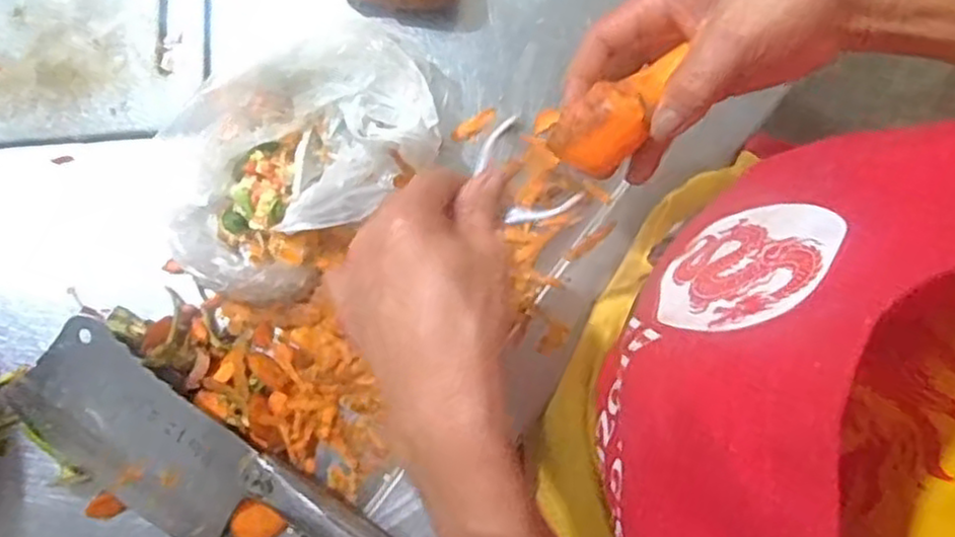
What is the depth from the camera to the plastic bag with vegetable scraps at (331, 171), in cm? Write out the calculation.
Edge pixels: (176, 263), (401, 42)
Physical span parallel to the image plane ≈ 22.8 cm
Span in the image = √((401 − 176)² + (263 − 42)²) = 315 px
Focal length ≈ 710 px
Distance from the camera = focal length × physical span ÷ span in the image = 710 × 22.8 ÷ 315 = 51.4 cm
